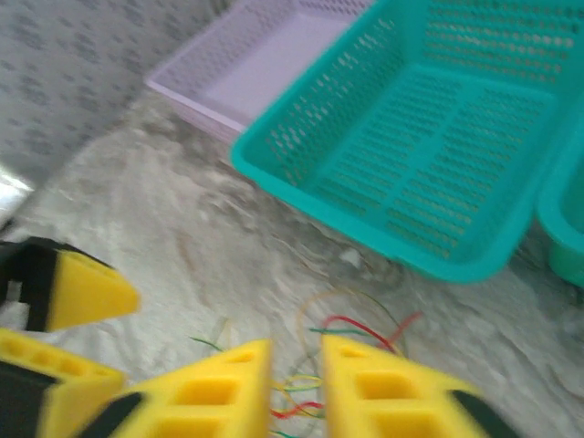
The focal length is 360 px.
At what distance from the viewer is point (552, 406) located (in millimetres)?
267

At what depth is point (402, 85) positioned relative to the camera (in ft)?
1.61

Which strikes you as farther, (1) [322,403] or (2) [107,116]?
(2) [107,116]

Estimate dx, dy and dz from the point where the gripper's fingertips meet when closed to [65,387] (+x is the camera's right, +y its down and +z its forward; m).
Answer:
(-0.094, 0.033, 0.050)

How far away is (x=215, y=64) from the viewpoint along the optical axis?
1.953 ft

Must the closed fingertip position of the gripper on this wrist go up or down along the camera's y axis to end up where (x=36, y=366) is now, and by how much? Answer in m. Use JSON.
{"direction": "down", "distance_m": 0.026}

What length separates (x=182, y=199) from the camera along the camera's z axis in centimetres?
49.1

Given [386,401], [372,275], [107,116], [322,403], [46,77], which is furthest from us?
[107,116]

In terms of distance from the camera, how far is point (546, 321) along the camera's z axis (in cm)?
29.7

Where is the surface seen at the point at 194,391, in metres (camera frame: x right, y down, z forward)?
(-0.020, 0.035, 0.072)

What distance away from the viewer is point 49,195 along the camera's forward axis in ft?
1.89

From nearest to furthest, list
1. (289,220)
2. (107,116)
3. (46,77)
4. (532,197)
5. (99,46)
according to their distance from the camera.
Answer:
(532,197) < (289,220) < (46,77) < (99,46) < (107,116)

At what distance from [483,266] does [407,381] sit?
191mm

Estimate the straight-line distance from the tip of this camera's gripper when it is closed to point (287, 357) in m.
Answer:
0.26

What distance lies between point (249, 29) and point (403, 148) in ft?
1.20

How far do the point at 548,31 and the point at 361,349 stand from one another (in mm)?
461

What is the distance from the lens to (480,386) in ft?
0.92

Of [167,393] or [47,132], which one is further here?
[47,132]

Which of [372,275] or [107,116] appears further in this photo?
[107,116]

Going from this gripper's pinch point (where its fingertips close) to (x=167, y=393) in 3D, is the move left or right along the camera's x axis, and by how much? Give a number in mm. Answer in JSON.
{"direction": "left", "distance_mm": 24}

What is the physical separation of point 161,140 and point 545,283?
54.4cm

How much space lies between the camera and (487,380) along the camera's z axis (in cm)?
28.6

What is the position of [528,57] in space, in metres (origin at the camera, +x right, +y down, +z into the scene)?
(0.274, -0.188, 0.410)

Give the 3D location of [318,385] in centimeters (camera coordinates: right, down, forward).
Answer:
(2.2, 14.9, 31.8)

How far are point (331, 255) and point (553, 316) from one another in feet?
0.67

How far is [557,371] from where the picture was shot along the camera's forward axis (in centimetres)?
27.7

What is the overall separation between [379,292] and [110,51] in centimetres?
64.8
